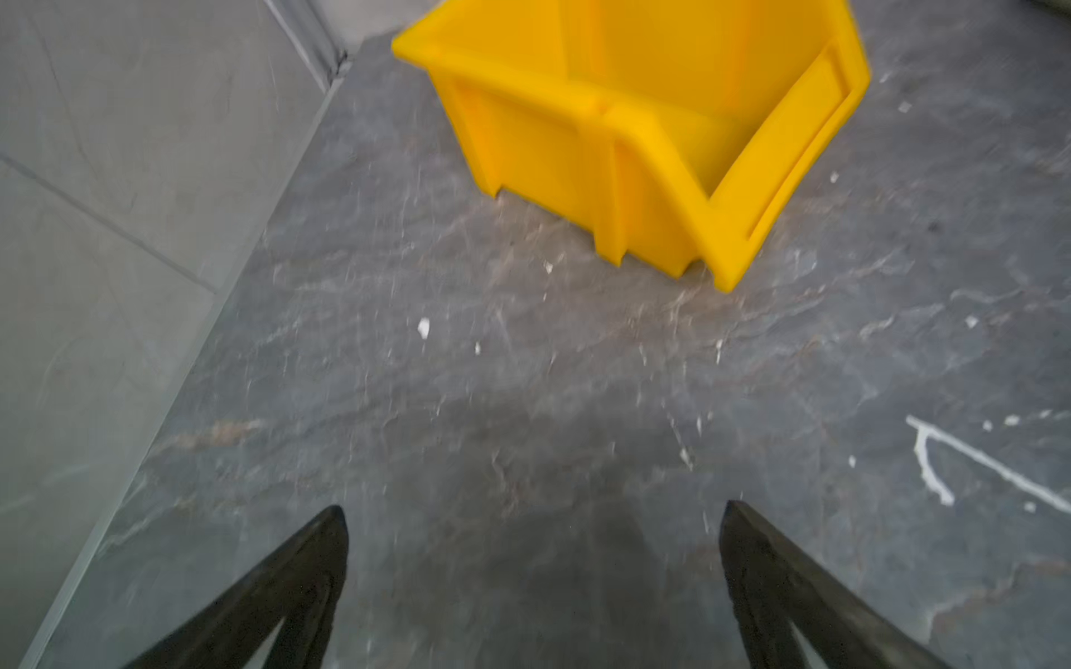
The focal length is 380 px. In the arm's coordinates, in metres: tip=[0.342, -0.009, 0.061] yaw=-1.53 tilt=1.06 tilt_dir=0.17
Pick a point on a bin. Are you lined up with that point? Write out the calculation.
Bin: at (638, 144)
Going straight down, the gripper lands at: (564, 552)
Gap right in the image ≈ 0.041 m
Gap up in the image ≈ 0.100 m
Image right, in the arm's axes = (cos(yaw), sin(yaw)) = (cos(-1.53), sin(-1.53)) = (0.041, -0.999)
Image up, in the arm's axes = (-sin(yaw), cos(yaw)) = (0.999, 0.041)
Move = gap right · image right + gap up · image up = 0.041 · (0.041, -0.999) + 0.100 · (0.999, 0.041) = (0.102, -0.037) m
Target = tip + move = (0.342, -0.009) + (0.102, -0.037) = (0.444, -0.046) m
Length of the move = √(0.102² + (-0.037)²) = 0.109 m
Lined up (within 0.02 m)? 0.109 ≥ 0.02, so no
